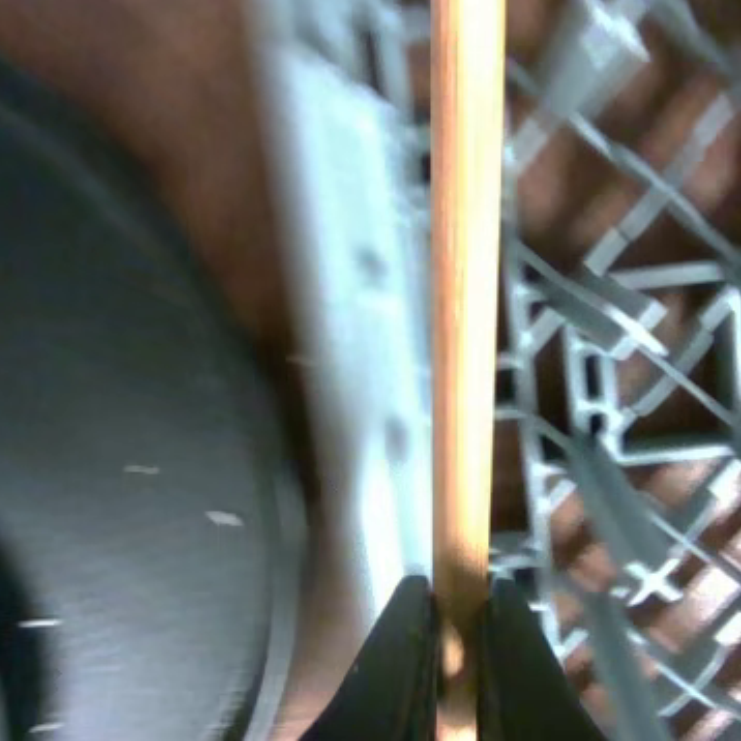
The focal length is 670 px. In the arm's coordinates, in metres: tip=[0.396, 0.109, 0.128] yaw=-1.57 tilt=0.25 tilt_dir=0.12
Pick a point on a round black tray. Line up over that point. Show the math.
Round black tray: at (52, 452)
Spot straight below the gripper: (443, 612)
Gap right in the picture ≈ -0.141 m
Gap up in the picture ≈ -0.021 m (measured parallel to the ground, though from here the point appears above the landing spot)
Picture right, in the arm's axes = (cos(yaw), sin(yaw)) = (cos(-1.57), sin(-1.57)) = (0.001, -1.000)
Picture up, in the arm's axes = (-sin(yaw), cos(yaw)) = (1.000, 0.001)
Move = gap right * picture right + gap up * picture up = -0.141 * (0.001, -1.000) + (-0.021) * (1.000, 0.001) = (-0.021, 0.141) m
Goal = tip + move = (0.396, 0.109) + (-0.021, 0.141) = (0.375, 0.250) m
Length of the move = sqrt((-0.021)^2 + 0.141^2) = 0.143 m
Lined up before the move (within 0.02 m)? 0.143 >= 0.02, so no
